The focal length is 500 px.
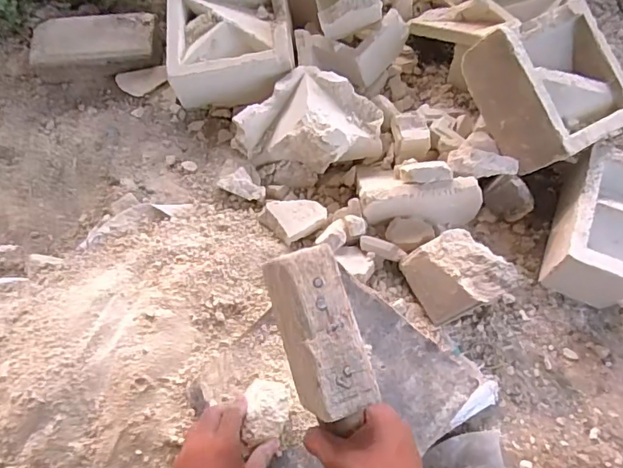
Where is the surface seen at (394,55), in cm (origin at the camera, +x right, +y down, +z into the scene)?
(14.3, -30.7, 85.9)

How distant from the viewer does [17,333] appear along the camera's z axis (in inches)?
24.23

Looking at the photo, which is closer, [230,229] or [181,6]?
[230,229]

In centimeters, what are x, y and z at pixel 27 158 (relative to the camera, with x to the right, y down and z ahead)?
(-46.1, -12.3, 82.1)

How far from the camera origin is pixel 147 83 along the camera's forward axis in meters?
0.857

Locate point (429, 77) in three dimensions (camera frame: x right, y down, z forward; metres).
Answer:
(0.215, -0.286, 0.914)

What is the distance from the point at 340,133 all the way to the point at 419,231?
178 millimetres

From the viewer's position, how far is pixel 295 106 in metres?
0.772

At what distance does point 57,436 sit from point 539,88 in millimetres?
720

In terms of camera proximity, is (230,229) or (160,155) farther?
(160,155)

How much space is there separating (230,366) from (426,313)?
27.2 cm

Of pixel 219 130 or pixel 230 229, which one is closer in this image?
pixel 230 229

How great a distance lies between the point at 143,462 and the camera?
55.6 centimetres

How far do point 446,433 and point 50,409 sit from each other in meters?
0.457

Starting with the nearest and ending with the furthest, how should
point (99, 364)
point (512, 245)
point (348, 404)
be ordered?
point (348, 404) < point (99, 364) < point (512, 245)

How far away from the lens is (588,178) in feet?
2.226

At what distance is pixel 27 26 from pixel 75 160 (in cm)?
33.1

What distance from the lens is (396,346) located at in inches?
23.64

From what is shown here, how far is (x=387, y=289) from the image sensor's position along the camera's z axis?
0.700 m

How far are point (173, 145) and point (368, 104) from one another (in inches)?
12.80

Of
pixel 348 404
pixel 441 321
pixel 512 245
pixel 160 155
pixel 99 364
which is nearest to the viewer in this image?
pixel 348 404

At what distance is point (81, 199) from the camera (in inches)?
31.06

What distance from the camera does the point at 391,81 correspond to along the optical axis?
0.881 meters
